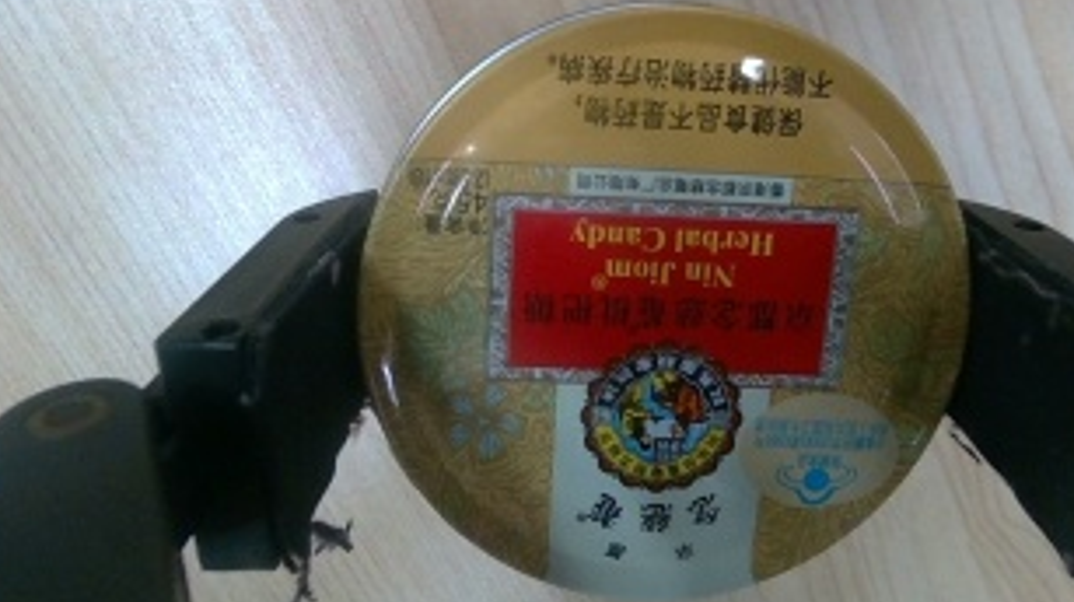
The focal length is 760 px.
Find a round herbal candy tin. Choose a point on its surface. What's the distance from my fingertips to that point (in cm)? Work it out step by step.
Where the fingertips would meet: at (635, 268), depth: about 11.2 cm
Round herbal candy tin: at (666, 264), depth: about 8.0 cm
Ahead = object depth - fingertip depth = 8.0 - 11.2 = -3.2 cm
Right of the fingertips: about 0.1 cm
Down from the fingertips: about -0.3 cm
Total distance = sqrt(ahead^2 + right^2 + down^2) = sqrt((-3.2)^2 + 0.1^2 + (-0.3)^2) = 3.2 cm
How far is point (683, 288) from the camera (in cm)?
8.0
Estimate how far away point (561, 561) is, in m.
0.086
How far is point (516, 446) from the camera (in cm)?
8.3
